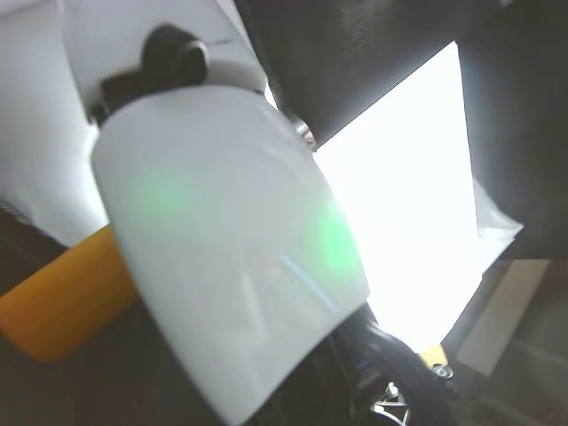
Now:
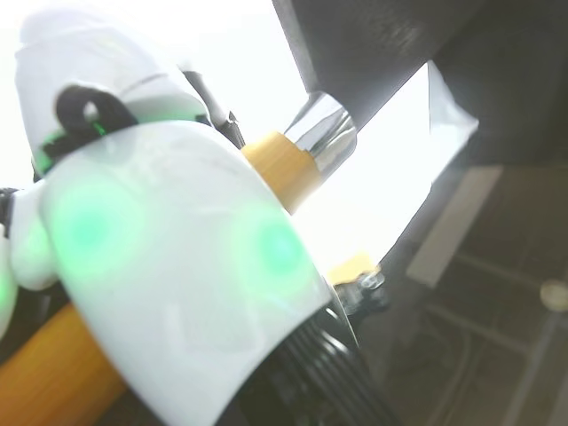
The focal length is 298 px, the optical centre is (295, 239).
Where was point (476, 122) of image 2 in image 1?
[520, 226]
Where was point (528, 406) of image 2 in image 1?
out of view
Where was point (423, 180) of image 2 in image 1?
[474, 275]
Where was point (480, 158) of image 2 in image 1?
[528, 251]
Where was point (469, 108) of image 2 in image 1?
[514, 214]
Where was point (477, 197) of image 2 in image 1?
[529, 280]
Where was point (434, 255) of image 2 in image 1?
[486, 340]
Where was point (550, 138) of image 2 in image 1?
out of view
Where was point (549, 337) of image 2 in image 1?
out of view
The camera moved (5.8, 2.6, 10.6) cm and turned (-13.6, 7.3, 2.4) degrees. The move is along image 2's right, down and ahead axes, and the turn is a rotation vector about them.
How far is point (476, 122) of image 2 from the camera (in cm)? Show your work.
Match in image 1: (520, 226)
Lens distortion: too large to triangulate
Depth by eye ≈ 62.2 cm
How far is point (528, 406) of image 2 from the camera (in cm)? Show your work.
Match in image 1: out of view, so can't triangulate
Depth by eye ≈ 159.8 cm
